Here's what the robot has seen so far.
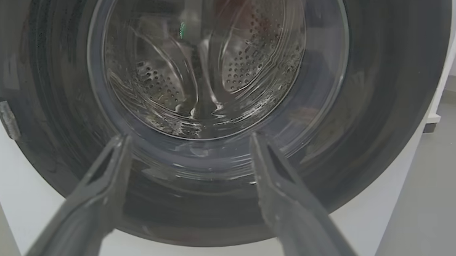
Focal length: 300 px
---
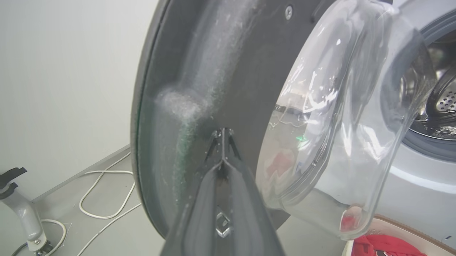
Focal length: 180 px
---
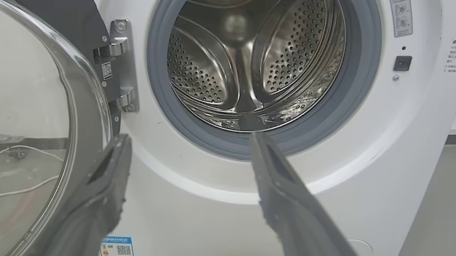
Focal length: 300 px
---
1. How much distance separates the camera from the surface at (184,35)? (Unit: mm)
Around 770 millimetres.
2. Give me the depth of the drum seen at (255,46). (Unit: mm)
Around 823 millimetres.
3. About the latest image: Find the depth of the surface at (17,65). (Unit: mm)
Around 259 millimetres.
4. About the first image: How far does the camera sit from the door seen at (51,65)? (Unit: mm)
Around 304 millimetres.
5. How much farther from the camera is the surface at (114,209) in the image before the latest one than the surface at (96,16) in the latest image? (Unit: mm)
422 millimetres.
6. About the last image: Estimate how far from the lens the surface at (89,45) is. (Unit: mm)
Around 345 millimetres.
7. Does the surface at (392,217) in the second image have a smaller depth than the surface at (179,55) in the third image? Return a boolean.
True
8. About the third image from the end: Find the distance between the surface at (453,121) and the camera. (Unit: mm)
Around 1337 millimetres.
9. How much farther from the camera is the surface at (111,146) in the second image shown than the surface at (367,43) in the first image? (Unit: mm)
660 millimetres.
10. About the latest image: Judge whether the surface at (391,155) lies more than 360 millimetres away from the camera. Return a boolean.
True
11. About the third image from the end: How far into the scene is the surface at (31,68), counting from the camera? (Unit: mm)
Around 292 millimetres.
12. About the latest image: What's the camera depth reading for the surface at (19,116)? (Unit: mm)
Around 276 millimetres.
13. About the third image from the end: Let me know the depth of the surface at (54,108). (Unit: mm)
Around 320 millimetres.
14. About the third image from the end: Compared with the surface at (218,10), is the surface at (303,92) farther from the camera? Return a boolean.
True
